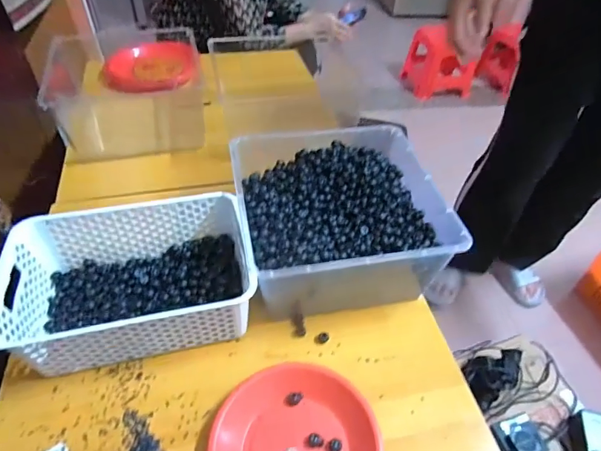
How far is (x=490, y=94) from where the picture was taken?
2104mm

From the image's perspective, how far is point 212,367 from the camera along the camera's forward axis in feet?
1.832

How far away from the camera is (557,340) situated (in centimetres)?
113.9

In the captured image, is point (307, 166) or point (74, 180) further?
point (74, 180)

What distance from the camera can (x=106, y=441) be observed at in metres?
0.490

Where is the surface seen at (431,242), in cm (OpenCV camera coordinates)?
(19.0, 2.5, 59.7)

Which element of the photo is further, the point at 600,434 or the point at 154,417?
the point at 600,434

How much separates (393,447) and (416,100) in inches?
79.54

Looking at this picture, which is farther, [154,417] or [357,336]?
[357,336]

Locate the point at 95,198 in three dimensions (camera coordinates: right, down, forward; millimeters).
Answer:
(-399, -51, 820)

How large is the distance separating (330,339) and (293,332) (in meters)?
0.054

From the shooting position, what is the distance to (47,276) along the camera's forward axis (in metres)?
0.614

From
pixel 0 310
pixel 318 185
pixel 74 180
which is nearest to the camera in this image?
pixel 0 310

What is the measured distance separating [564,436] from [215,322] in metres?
0.689

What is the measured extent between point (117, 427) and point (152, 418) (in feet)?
0.138

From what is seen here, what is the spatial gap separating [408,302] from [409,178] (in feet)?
0.668

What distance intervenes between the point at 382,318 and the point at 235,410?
250 millimetres

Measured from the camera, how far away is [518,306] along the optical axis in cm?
121.7

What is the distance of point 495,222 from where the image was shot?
1.199m

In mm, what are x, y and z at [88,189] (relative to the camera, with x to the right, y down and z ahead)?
(-409, -69, 811)

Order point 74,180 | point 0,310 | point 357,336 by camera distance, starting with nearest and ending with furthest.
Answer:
point 0,310 < point 357,336 < point 74,180

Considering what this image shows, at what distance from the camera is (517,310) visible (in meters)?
1.212

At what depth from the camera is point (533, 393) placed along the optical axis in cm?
80.8
